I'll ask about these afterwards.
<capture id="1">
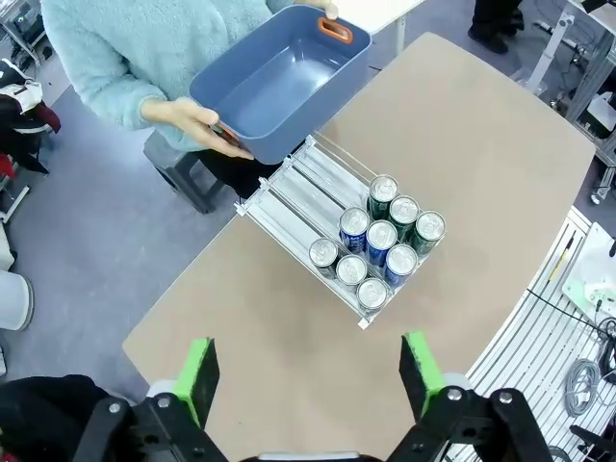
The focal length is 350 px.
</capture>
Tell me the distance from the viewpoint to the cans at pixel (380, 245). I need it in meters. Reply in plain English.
Looks like 0.562 metres.

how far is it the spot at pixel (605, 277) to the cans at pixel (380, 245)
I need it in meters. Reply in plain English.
It comes to 0.627 metres.

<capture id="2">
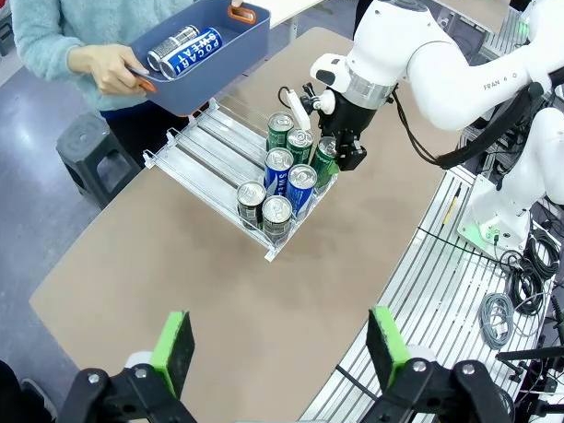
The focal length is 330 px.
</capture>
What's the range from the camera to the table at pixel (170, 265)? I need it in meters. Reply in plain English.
That's 0.643 metres.

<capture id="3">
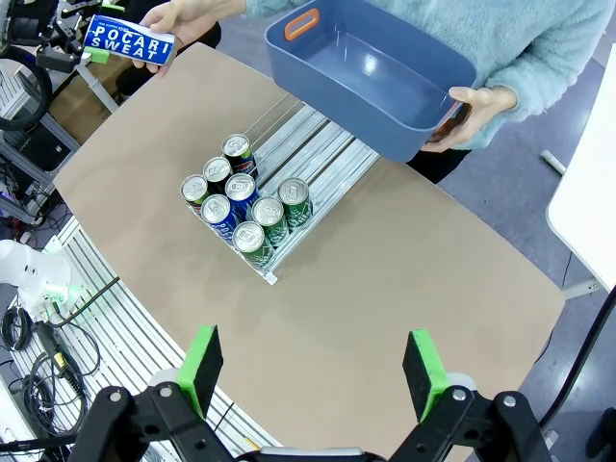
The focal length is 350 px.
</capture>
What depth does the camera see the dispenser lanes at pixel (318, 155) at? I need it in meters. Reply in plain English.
Its depth is about 0.731 metres.

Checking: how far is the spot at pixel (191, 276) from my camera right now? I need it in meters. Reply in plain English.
0.674 metres, roughly.

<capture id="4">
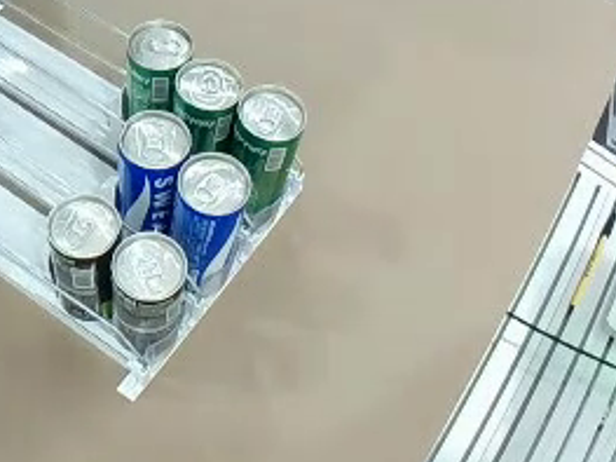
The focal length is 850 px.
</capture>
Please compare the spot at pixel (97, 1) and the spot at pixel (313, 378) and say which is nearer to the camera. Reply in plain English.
That's the spot at pixel (313, 378).

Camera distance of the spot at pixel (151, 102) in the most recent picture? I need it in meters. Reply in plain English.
Roughly 0.653 metres.

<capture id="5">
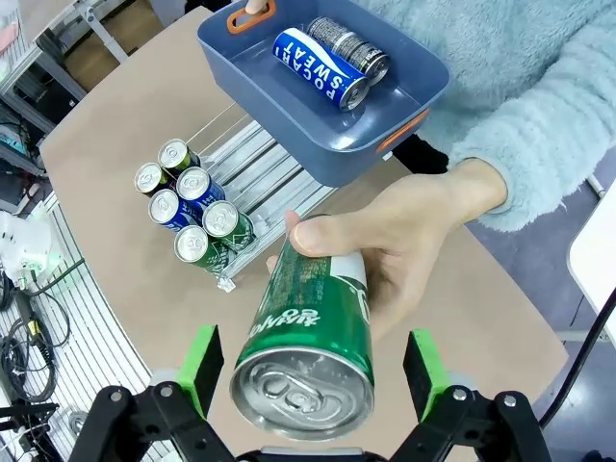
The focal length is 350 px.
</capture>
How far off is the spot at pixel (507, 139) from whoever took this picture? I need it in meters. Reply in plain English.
About 0.259 metres from the camera.

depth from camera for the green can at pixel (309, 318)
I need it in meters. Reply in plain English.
It's roughly 0.147 metres from the lens.

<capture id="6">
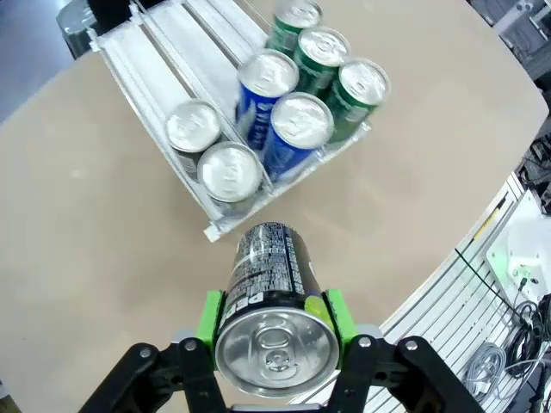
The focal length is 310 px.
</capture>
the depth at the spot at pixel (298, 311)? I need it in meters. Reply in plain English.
About 0.108 metres from the camera.

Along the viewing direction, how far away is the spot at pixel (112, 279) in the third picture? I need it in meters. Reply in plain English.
I'd say 0.780 metres.

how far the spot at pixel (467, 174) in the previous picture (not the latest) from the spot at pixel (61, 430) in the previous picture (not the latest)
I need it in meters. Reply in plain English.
approx 1.084 metres

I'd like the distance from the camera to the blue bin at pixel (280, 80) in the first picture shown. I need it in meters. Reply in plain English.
0.606 metres or so.

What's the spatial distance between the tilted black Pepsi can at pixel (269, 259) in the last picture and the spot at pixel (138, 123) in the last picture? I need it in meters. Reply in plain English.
Close to 0.327 metres.

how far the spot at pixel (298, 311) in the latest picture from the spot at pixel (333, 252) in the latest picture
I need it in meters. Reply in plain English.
0.284 metres or so.

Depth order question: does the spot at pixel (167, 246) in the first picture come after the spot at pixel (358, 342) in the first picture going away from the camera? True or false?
true

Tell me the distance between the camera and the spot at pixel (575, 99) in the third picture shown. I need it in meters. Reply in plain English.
Roughly 1.780 metres.

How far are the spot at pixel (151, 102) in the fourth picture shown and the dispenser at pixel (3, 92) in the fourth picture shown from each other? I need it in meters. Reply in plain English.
Around 0.188 metres, point to point.

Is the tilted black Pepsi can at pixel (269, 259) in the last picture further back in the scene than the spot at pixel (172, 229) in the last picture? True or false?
false

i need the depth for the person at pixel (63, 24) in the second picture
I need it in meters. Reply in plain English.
0.534 metres, roughly.

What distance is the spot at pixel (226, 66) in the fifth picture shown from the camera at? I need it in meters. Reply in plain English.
Depth: 0.355 metres.

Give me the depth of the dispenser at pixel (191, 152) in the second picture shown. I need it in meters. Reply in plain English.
It's roughly 0.759 metres from the lens.

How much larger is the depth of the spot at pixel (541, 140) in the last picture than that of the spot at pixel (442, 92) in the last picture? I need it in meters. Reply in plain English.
The gap is 0.863 metres.

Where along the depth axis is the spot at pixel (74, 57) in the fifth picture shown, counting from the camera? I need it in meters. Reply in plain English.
I'd estimate 1.470 metres.

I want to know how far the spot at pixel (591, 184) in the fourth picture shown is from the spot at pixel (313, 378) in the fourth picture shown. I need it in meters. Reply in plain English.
About 0.525 metres, straight-line.

